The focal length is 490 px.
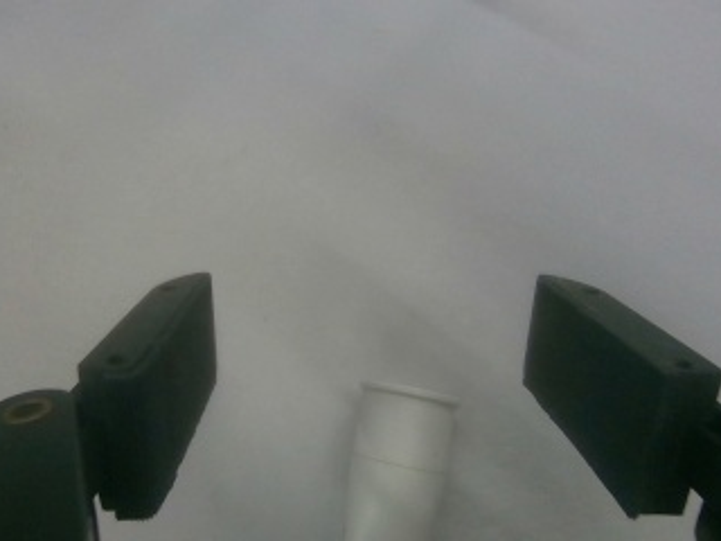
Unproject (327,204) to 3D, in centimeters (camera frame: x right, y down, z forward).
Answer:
(-1.1, -2.3, 16.6)

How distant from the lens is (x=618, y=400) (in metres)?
0.077

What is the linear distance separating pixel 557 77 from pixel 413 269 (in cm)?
9.0

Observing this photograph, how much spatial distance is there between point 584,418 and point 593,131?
121mm

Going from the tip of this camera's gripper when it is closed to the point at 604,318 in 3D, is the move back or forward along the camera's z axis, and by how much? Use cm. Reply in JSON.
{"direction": "back", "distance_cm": 3.1}

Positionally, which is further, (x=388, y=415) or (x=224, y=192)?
(x=224, y=192)

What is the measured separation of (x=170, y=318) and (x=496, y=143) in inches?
5.25

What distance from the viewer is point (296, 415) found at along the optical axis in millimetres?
145

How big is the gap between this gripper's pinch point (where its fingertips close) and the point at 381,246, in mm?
51

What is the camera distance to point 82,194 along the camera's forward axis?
17.1cm

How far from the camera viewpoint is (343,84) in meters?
0.182

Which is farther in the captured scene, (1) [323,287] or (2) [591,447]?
(1) [323,287]

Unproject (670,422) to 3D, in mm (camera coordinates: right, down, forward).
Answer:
(42, 21, 70)

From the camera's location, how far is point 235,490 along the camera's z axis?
13.8cm

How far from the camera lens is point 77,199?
17.0cm

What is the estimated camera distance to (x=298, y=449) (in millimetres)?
142

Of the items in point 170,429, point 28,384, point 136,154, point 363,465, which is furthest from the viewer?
point 136,154

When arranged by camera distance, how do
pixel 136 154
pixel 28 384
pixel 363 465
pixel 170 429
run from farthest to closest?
1. pixel 136 154
2. pixel 28 384
3. pixel 363 465
4. pixel 170 429

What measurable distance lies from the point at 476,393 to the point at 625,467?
7.0cm

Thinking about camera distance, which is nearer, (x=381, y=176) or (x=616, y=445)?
(x=616, y=445)

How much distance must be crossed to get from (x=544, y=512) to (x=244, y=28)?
197 millimetres

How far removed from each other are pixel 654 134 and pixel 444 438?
5.02 inches

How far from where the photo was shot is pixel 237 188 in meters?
0.169

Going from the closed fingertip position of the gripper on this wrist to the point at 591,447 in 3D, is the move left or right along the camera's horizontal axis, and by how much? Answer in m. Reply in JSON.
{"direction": "right", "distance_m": 0.037}

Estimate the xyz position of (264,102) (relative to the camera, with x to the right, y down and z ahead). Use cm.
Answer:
(-3.6, -6.3, 18.1)

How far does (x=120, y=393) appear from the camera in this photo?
0.202 ft

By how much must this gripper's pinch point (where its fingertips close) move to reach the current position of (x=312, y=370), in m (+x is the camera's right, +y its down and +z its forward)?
(-0.016, 0.024, 0.036)
